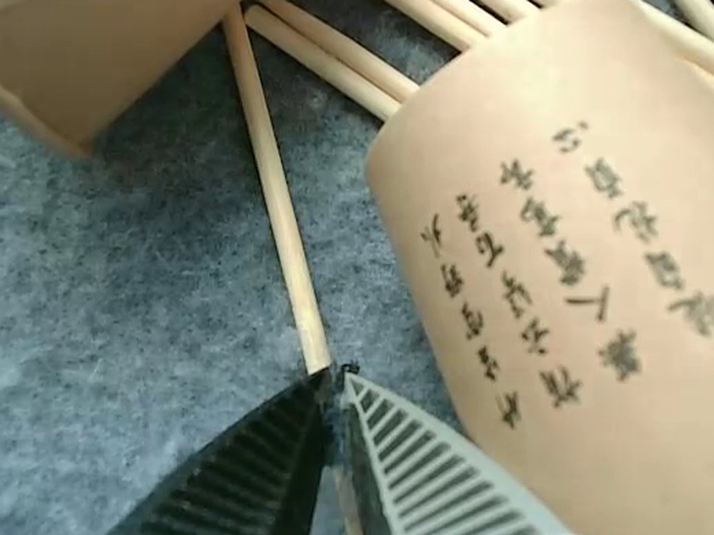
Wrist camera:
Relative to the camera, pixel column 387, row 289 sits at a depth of 14cm.
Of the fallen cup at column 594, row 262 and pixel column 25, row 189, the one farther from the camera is pixel column 25, row 189.
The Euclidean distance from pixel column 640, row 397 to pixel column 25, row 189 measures 14cm.
